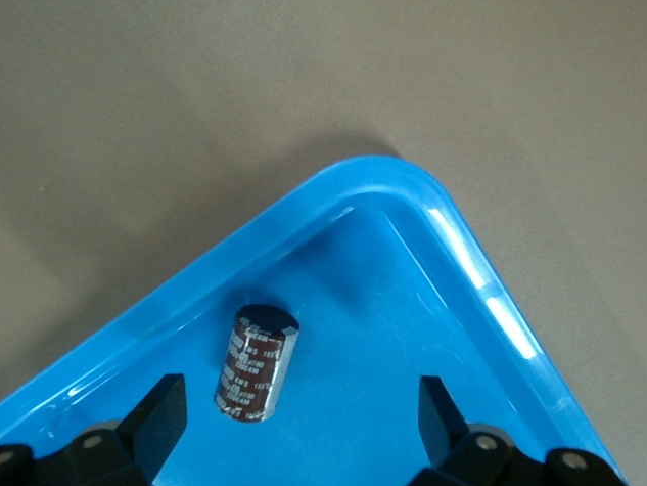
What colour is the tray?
The tray is bright blue.
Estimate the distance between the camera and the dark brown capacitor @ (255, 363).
0.168 meters
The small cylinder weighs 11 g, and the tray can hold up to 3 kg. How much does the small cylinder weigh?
11 g
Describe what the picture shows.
A small dark brown cylinder with pale printing sits in a blue tray, with a gripper's two black fingers at the bottom edge.
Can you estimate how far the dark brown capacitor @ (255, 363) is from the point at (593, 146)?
0.177 meters
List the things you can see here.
A tray, a small printed cylinder, two gripper fingers and a plain surface.
